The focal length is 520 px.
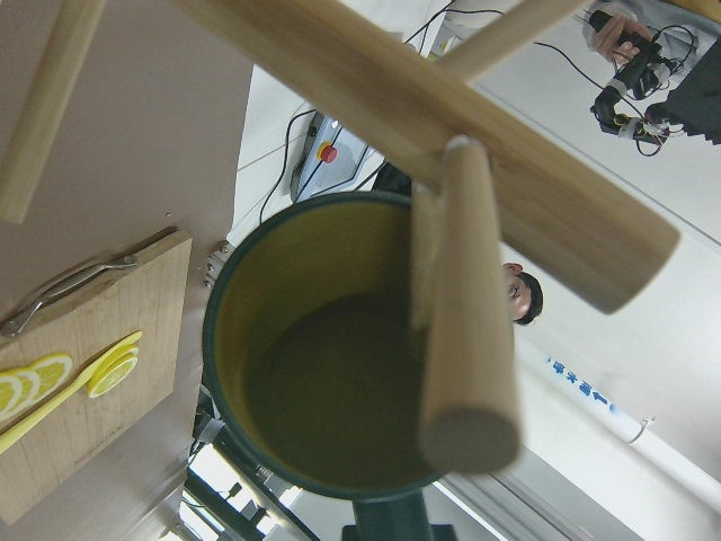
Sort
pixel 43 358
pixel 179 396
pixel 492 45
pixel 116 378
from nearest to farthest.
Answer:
pixel 492 45, pixel 43 358, pixel 116 378, pixel 179 396

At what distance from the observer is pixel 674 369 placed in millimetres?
2548

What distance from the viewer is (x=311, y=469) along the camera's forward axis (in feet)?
0.459

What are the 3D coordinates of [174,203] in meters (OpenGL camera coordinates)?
(-0.172, 0.065, -0.483)

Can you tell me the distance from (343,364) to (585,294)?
7.4 centimetres

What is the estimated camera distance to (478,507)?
557 mm

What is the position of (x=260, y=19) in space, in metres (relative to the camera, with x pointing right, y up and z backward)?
(-0.027, 0.068, -0.140)

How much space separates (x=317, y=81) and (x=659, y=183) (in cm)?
241.8

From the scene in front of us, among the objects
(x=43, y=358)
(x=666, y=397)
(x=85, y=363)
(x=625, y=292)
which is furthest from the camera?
(x=666, y=397)

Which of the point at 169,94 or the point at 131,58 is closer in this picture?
the point at 131,58

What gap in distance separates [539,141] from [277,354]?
0.313 ft

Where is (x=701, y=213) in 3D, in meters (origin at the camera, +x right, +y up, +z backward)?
(1.401, 0.248, -2.152)

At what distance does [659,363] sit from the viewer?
2.571 meters

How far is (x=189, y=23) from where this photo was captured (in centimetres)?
36.0

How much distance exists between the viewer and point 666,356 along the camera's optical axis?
253.8cm

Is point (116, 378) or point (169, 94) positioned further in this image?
point (116, 378)

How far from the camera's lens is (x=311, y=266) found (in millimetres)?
150

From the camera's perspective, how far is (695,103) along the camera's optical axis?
2.629 ft

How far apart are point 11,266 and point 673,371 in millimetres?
2855

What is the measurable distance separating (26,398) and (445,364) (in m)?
0.480

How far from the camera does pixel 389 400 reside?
6.22 inches

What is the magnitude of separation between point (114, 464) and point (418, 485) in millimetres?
808

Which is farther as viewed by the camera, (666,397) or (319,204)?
(666,397)
